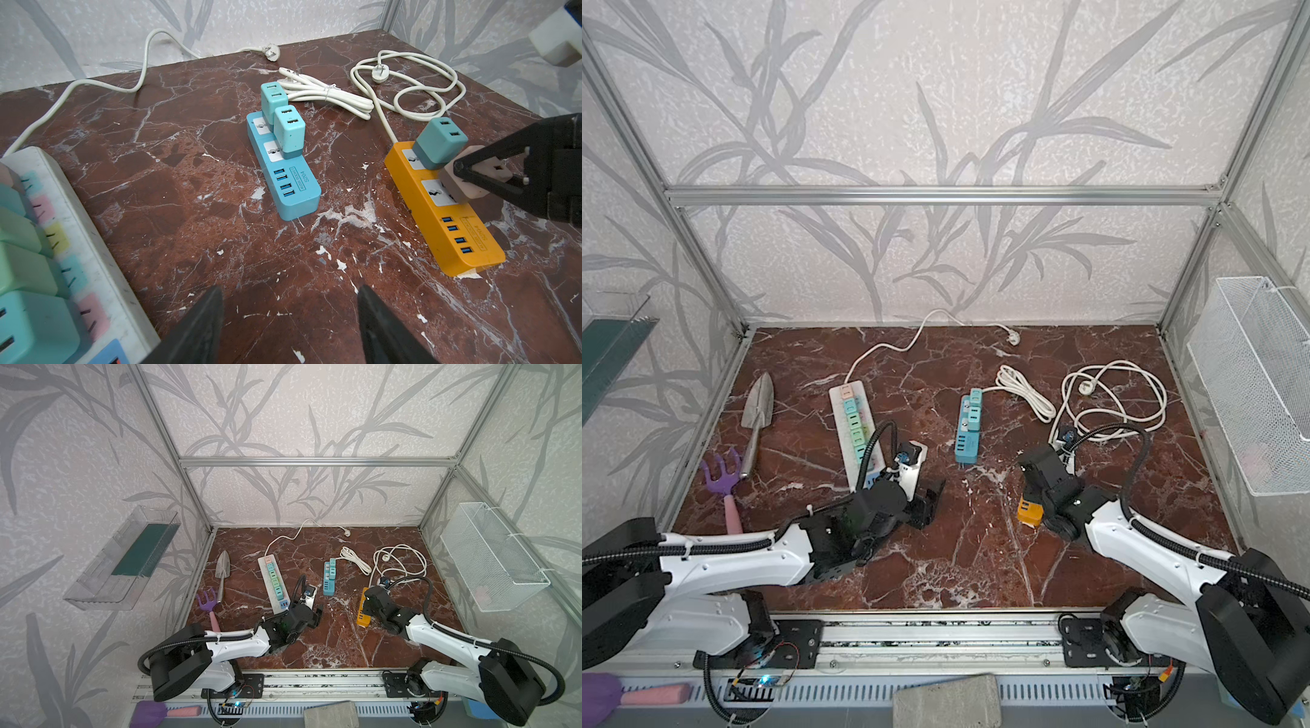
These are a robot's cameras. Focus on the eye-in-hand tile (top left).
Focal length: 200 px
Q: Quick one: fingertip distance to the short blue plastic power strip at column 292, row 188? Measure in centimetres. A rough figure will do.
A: approx. 14 centimetres
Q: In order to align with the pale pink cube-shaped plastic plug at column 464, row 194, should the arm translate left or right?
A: right
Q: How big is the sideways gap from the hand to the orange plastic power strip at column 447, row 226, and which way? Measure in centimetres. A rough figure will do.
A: 16 centimetres right
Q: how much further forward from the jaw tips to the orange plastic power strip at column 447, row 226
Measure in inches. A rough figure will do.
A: approx. 4 inches
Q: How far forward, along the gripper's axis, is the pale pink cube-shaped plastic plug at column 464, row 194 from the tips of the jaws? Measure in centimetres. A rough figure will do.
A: approx. 12 centimetres
